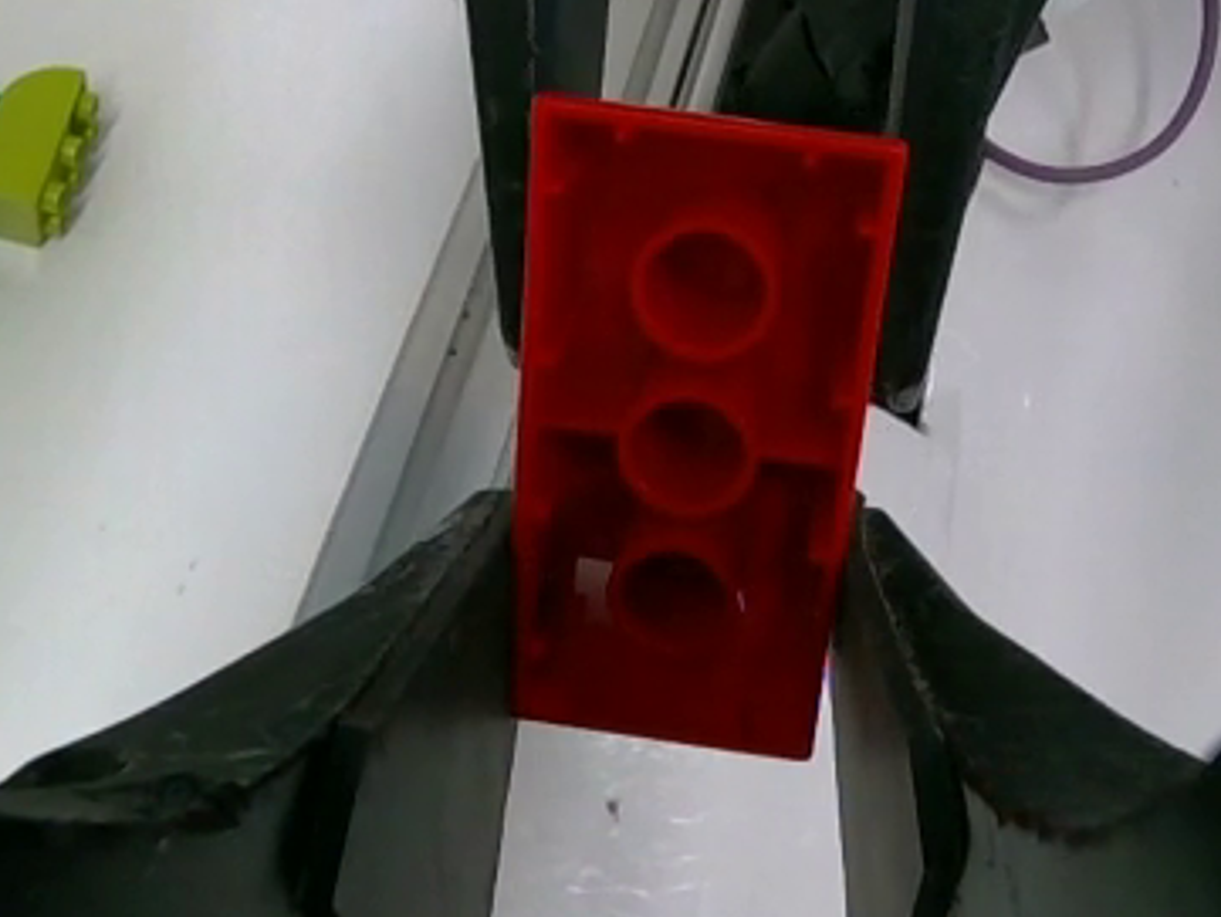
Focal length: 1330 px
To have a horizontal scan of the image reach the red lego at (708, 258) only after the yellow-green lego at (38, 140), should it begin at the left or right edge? left
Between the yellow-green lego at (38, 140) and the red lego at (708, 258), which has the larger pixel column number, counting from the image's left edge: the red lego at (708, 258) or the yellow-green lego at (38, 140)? the red lego
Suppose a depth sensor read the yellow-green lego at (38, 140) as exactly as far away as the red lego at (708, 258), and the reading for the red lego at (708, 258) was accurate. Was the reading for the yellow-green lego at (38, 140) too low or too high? too low
